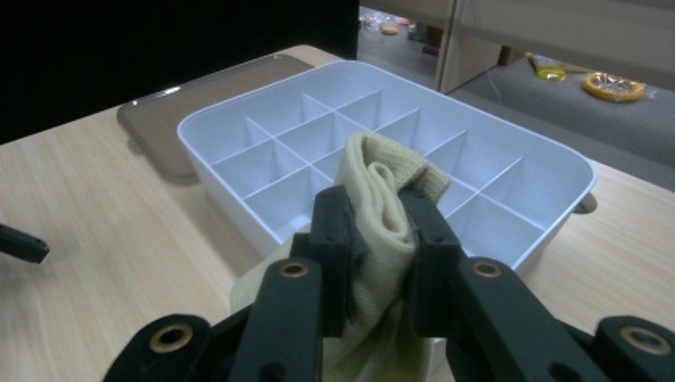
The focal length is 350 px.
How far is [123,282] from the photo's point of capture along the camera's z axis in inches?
11.67

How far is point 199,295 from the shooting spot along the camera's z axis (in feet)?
0.937

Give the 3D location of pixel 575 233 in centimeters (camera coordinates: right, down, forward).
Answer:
(22.4, 4.0, 32.2)

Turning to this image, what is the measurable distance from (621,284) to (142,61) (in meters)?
0.889

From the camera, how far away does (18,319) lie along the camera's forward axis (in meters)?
0.275

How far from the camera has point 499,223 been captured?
0.276 m

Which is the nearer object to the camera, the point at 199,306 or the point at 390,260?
the point at 390,260

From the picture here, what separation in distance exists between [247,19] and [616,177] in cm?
85.2

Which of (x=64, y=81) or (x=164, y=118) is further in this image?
(x=64, y=81)

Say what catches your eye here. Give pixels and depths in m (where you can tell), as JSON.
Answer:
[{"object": "white box", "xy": [510, 171], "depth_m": 0.306}, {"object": "pale yellow cloth", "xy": [381, 198]}]

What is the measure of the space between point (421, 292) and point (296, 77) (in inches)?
14.39

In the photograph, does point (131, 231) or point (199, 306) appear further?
point (131, 231)

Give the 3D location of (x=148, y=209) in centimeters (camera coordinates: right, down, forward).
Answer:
(-19.6, 1.9, 36.0)

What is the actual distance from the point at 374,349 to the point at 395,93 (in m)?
0.355

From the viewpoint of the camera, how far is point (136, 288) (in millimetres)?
292

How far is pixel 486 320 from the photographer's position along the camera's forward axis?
0.055 meters

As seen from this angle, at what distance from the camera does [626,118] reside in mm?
1372

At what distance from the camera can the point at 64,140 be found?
456 millimetres
